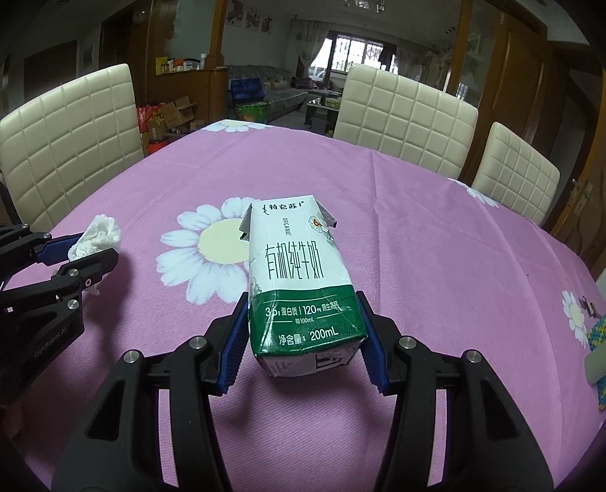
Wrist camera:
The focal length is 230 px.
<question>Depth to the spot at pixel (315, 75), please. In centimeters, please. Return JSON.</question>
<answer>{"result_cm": 448.7}</answer>
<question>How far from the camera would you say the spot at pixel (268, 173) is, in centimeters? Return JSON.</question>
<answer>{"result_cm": 30.9}</answer>
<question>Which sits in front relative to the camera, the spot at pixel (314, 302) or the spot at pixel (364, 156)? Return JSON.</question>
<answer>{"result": "spot at pixel (314, 302)"}</answer>
